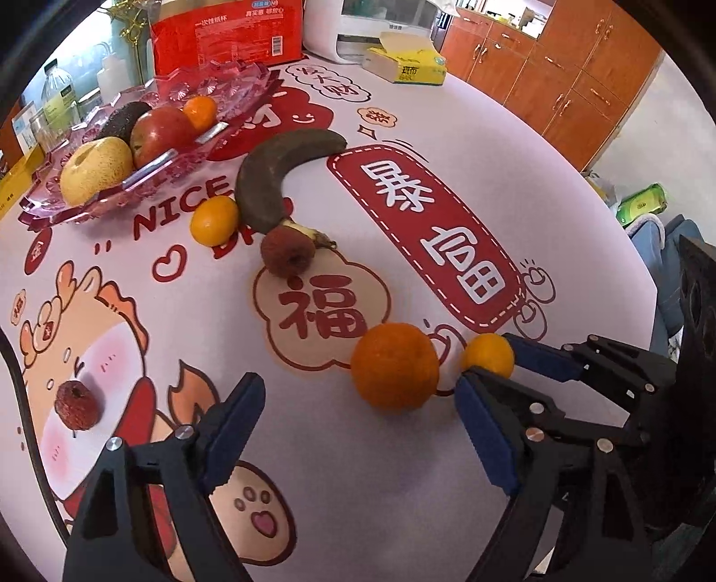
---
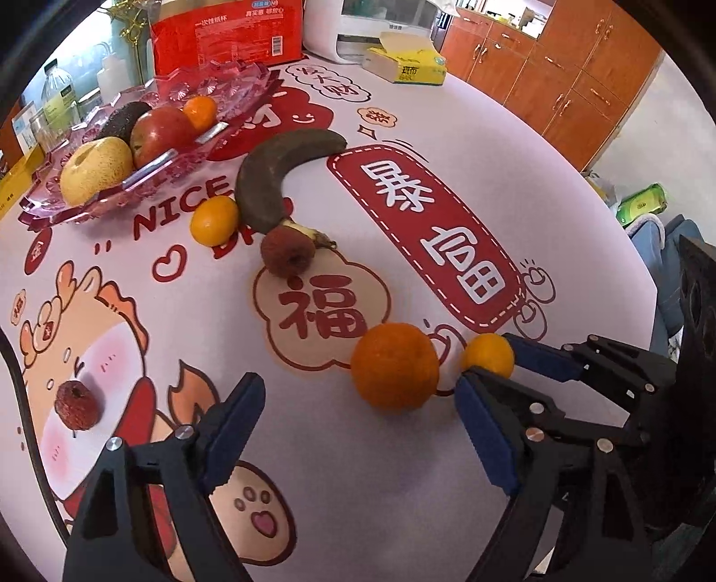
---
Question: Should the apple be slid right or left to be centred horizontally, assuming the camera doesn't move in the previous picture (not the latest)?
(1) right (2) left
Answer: (1)

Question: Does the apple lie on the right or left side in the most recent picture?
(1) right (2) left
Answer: (2)

